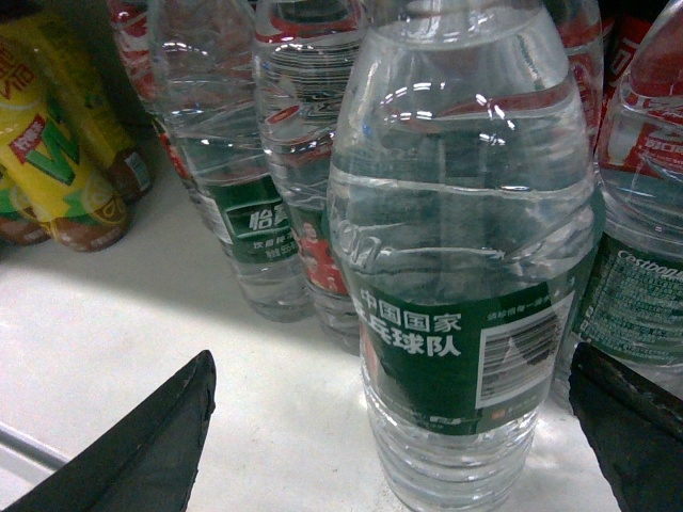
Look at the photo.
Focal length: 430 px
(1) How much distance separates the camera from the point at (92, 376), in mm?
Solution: 284 millimetres
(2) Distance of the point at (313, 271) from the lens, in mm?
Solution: 214 millimetres
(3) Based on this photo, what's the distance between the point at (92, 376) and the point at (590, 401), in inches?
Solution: 11.7 inches
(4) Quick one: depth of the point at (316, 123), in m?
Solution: 0.160 metres
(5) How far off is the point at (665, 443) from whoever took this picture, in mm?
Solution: 73 millimetres
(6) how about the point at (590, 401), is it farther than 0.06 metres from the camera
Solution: Yes
